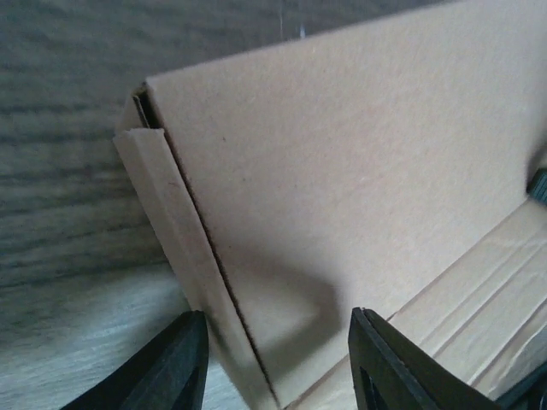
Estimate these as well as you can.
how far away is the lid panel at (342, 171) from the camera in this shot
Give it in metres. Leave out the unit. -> 0.088
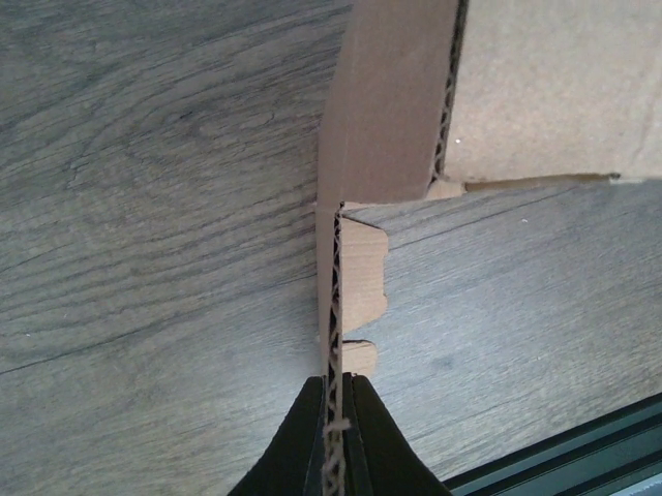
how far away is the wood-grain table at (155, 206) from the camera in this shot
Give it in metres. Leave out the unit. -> 0.252
